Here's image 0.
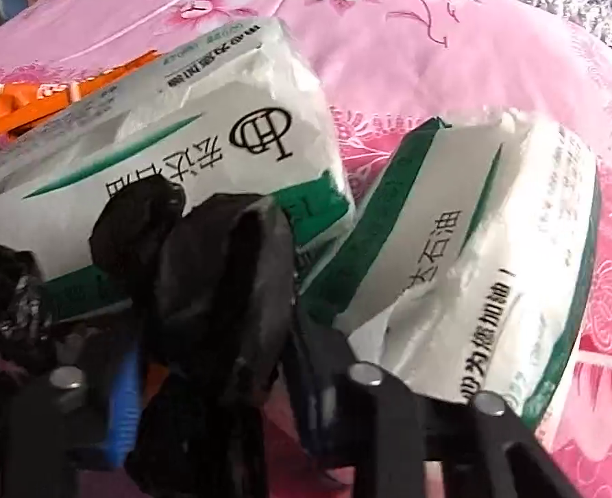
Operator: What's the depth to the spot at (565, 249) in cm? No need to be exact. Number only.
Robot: 12
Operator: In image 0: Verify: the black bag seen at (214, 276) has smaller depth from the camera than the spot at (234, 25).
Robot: Yep.
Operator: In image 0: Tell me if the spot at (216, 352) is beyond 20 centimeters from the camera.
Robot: Nope.
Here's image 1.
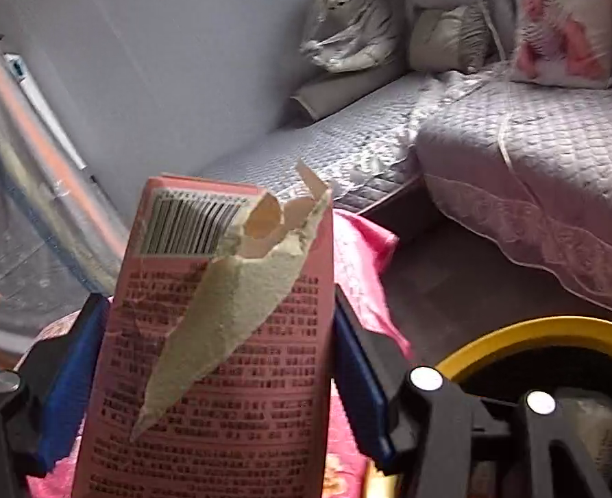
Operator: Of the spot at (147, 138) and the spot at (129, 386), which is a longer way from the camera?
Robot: spot at (147, 138)
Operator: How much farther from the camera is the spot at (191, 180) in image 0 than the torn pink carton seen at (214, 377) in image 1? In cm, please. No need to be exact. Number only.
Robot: 3
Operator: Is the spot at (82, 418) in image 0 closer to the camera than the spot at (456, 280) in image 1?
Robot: Yep.
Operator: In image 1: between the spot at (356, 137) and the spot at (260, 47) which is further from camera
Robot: spot at (260, 47)
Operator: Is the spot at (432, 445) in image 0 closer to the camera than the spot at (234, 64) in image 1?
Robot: Yep.
